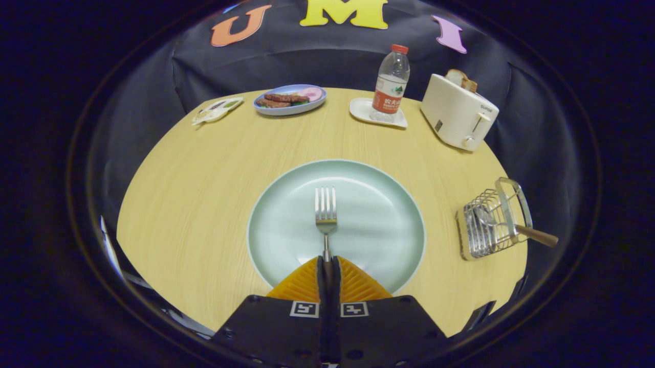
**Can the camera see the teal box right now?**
no

**Is pixel x=225, y=192 at a shallower depth than pixel x=231, y=253?**
no

**Tell me the distance from the viewpoint to the tabletop at x=194, y=174.**
roughly 23.8 cm

